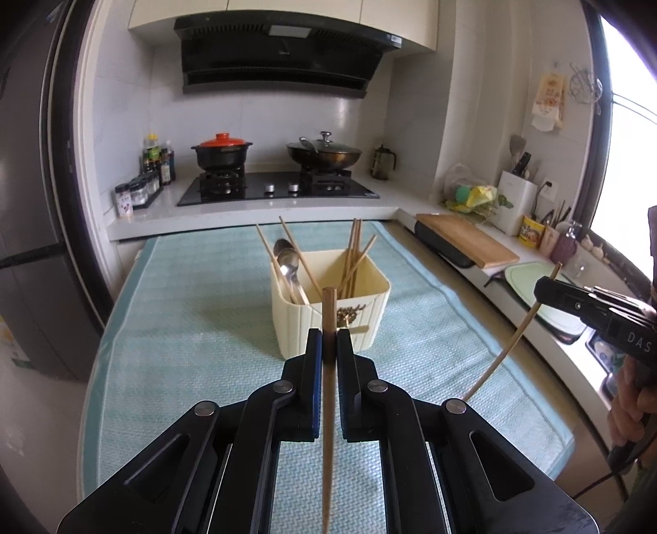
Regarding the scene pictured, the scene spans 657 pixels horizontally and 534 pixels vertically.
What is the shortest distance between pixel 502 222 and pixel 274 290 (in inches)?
38.89

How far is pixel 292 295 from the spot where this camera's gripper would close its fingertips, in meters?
0.275

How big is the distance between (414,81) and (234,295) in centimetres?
125.2

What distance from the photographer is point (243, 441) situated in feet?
0.179

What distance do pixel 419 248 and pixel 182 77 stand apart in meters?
1.314

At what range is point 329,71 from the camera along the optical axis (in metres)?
0.908

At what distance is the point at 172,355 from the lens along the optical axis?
0.354 m

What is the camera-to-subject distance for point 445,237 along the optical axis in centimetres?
69.1

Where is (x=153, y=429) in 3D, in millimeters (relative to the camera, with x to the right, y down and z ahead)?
(-242, 219, 241)

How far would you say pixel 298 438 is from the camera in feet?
0.220

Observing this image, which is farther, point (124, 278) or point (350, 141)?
point (350, 141)

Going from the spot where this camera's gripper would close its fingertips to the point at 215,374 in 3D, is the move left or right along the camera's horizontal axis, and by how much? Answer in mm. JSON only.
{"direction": "left", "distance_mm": 171}

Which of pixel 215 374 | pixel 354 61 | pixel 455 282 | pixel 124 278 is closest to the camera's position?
pixel 215 374

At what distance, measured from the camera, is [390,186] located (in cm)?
118.5

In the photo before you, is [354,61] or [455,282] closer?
[455,282]

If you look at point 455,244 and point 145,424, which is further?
point 455,244

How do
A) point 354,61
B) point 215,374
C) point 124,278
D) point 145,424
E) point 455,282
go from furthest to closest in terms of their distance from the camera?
point 354,61 → point 124,278 → point 455,282 → point 215,374 → point 145,424

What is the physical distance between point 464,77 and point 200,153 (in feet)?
3.779

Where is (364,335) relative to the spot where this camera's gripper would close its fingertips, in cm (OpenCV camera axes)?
(6.0, 6.6, 26.2)

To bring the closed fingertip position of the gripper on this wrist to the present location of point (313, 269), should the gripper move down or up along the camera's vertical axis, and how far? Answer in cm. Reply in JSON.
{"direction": "up", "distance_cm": 3.9}

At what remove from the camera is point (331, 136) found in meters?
1.231

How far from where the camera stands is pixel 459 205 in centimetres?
93.2

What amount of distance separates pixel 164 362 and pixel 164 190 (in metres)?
0.863

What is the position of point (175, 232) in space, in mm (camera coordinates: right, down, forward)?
(-474, -126, 693)

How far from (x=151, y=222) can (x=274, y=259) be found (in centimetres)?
54.9

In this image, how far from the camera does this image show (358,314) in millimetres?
355

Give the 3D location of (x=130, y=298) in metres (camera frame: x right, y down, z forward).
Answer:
(-0.439, 0.058, 0.444)
